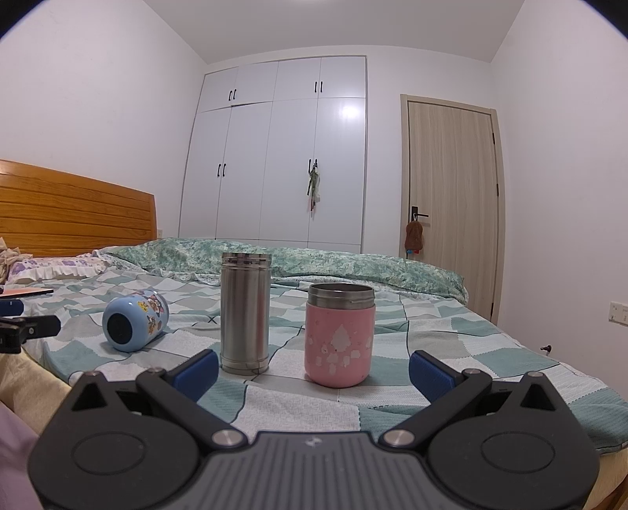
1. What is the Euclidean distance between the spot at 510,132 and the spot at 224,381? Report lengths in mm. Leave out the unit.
2745
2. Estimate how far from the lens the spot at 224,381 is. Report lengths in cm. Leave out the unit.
27.2
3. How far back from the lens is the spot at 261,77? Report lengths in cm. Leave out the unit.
235.8
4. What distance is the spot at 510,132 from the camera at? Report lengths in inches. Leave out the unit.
72.8
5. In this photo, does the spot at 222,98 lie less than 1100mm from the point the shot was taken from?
Nope.
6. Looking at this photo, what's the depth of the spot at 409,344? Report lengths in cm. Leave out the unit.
47.5
